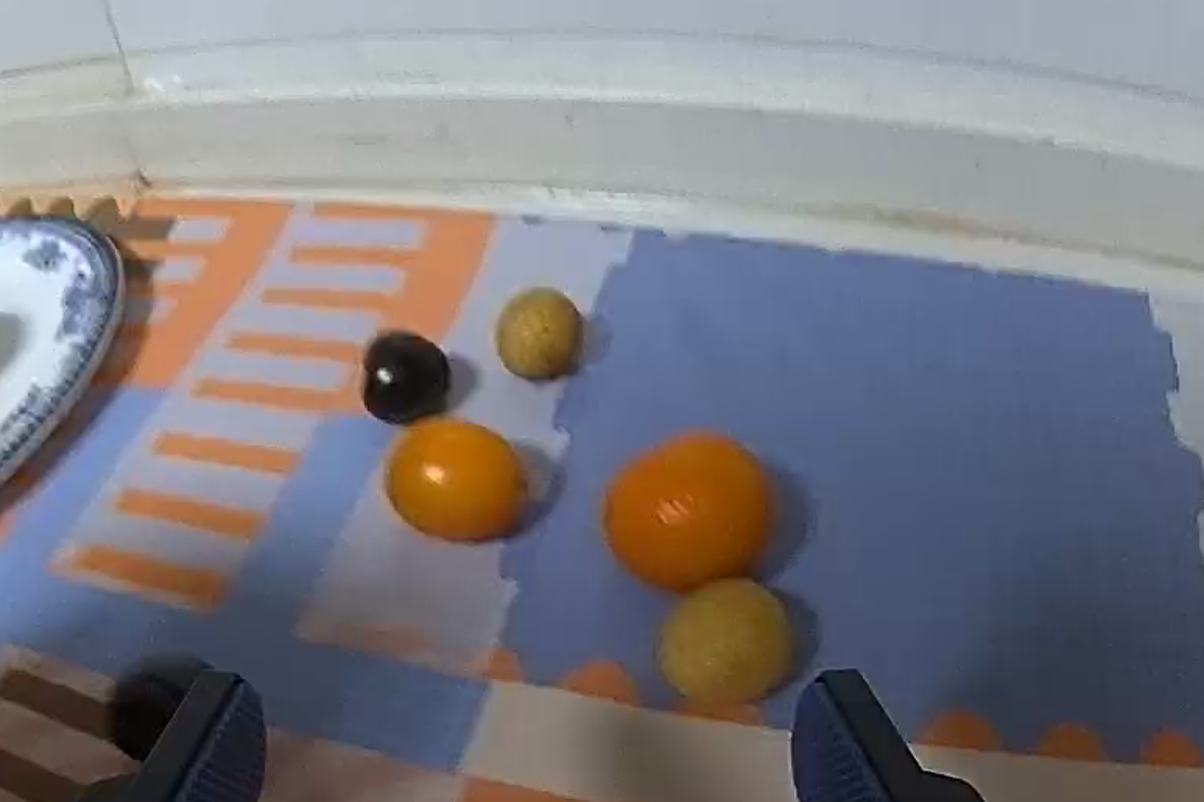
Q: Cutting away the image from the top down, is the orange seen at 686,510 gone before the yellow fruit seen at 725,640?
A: yes
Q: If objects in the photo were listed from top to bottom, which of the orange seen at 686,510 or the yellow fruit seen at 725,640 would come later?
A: the yellow fruit
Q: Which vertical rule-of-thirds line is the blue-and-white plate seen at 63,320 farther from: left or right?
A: right
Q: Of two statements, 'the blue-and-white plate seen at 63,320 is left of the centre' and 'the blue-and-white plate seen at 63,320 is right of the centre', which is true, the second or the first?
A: the first
